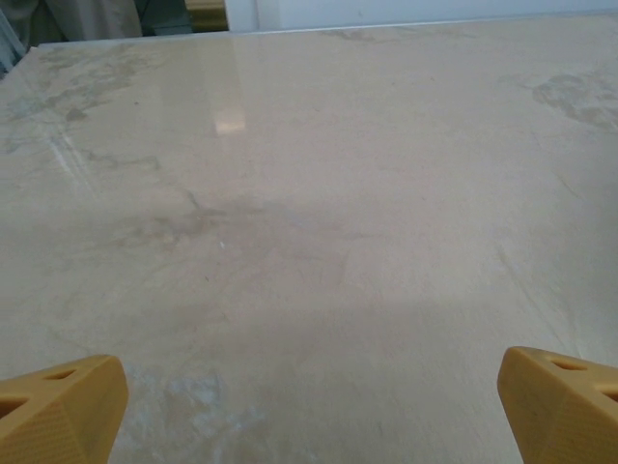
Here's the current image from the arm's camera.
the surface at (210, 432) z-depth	144 millimeters
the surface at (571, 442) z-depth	70 millimeters
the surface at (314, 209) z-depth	219 millimeters
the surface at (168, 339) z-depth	170 millimeters
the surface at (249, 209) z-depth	221 millimeters
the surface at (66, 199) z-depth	233 millimeters
